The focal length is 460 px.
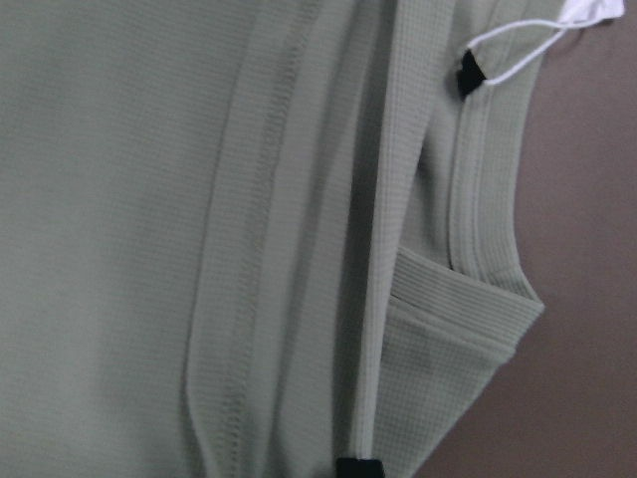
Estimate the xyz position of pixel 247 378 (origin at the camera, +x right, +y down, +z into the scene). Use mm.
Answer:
(-26, 51, 166)

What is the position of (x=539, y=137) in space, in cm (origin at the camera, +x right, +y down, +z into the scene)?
(8.6, -3.9, 18.0)

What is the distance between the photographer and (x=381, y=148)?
16.4 centimetres

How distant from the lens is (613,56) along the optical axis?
18.3cm

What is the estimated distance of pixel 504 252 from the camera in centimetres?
17.5

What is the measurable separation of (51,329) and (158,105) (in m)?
0.09

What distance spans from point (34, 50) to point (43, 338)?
0.345ft

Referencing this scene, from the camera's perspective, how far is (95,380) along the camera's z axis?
165 millimetres

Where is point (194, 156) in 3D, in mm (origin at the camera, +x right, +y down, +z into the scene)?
(-46, -30, 171)

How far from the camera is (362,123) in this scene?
0.17 meters

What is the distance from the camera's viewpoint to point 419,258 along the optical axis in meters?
0.17

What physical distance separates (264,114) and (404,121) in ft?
0.17

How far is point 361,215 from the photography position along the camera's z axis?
17.1cm

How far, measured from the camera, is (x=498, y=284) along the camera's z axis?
17.3 cm

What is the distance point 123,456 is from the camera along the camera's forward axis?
0.16m

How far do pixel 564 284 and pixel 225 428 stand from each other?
0.14 meters

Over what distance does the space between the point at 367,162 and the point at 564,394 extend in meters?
0.12

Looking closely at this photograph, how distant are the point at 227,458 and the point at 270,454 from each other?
0.050 feet
